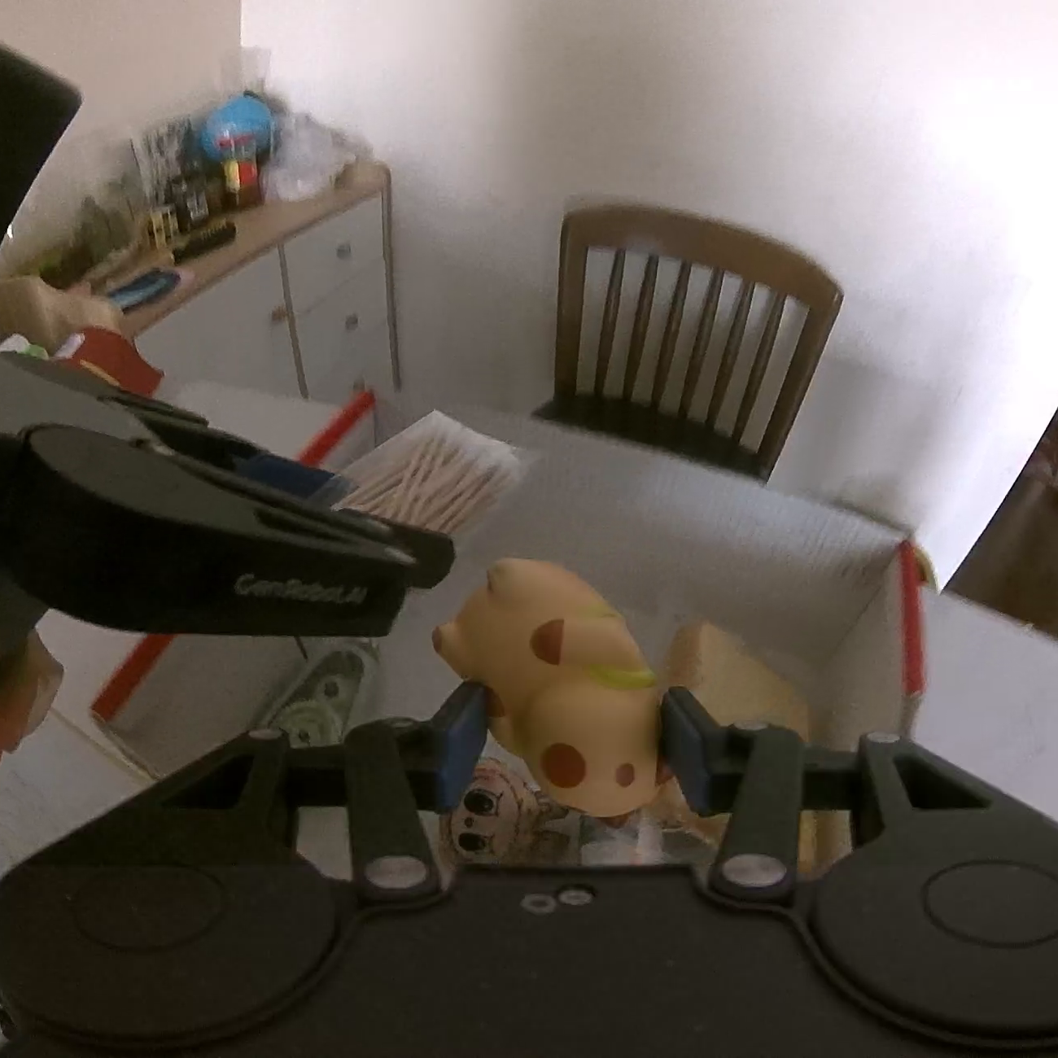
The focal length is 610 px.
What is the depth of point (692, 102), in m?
0.699
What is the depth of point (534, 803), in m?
0.228
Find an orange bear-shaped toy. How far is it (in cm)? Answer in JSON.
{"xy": [574, 688], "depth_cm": 12.8}
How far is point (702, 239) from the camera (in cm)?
83.1
